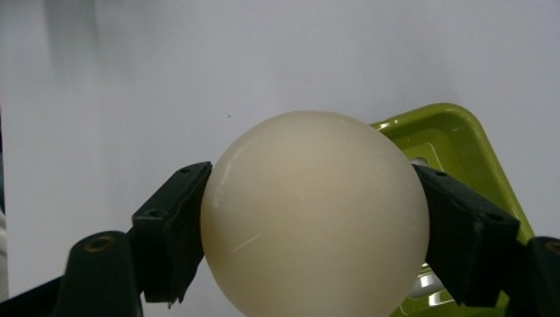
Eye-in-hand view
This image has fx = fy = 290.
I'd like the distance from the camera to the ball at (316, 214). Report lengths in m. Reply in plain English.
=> The distance from the camera to the ball at (316, 214) is 0.072 meters.
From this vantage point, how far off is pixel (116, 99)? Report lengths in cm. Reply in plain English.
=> The range from the camera to pixel (116, 99) is 21.4 centimeters.
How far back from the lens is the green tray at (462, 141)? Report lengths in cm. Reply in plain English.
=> The green tray at (462, 141) has a depth from the camera of 16.7 centimeters.
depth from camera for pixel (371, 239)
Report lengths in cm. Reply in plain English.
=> Pixel (371, 239) appears at a camera distance of 7.2 centimeters.
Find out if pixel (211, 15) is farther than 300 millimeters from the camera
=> No.
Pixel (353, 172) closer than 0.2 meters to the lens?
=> Yes.
